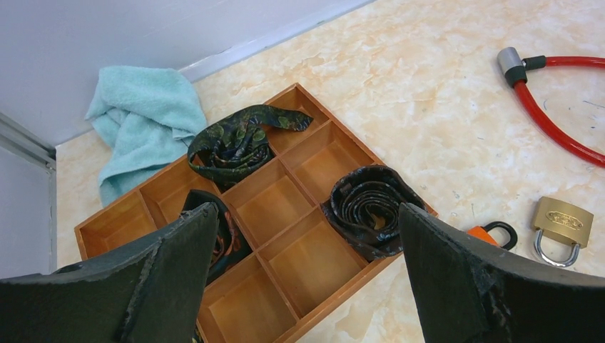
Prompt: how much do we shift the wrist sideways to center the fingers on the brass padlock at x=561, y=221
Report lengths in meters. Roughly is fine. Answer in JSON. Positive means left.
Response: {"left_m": -0.27}

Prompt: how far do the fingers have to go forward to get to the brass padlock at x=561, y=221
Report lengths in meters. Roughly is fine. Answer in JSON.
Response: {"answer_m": 0.08}

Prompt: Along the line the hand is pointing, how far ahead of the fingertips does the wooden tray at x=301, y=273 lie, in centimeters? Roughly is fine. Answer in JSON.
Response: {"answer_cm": 6}

